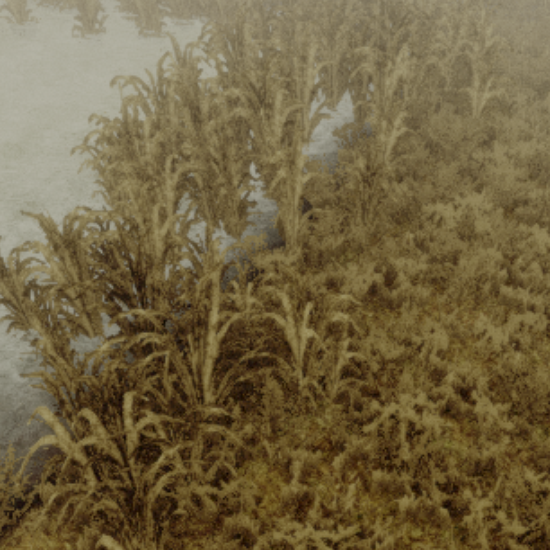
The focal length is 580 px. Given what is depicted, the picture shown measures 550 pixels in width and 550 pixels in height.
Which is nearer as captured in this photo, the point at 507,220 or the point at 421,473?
the point at 421,473

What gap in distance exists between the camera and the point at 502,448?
18.0ft

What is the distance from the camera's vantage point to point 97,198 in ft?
29.4

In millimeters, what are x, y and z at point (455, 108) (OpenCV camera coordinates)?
(3370, -3094, 10067)

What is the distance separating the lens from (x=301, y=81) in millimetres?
8915

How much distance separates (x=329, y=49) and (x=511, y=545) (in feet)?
26.9

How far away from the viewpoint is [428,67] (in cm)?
942

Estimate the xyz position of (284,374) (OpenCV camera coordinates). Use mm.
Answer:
(140, 940, 5683)

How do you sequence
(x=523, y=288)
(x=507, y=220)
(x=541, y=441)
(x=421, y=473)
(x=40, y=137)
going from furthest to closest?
(x=40, y=137)
(x=507, y=220)
(x=523, y=288)
(x=541, y=441)
(x=421, y=473)

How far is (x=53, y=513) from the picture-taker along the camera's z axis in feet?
17.3

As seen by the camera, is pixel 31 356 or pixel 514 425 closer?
pixel 514 425

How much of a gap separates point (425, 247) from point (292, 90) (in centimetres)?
326

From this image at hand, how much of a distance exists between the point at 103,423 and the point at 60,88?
9.57 m

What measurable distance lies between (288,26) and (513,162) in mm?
5393

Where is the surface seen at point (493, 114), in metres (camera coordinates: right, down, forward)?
(3.51, -2.59, 8.63)

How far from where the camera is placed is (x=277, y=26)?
34.4 ft

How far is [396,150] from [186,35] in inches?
301

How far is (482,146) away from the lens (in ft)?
31.4

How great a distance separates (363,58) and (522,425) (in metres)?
6.45

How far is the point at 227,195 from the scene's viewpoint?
7200mm

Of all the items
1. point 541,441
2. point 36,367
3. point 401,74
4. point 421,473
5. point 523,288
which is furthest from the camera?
point 401,74

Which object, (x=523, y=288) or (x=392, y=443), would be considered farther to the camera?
(x=523, y=288)

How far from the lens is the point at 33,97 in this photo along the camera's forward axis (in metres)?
11.8
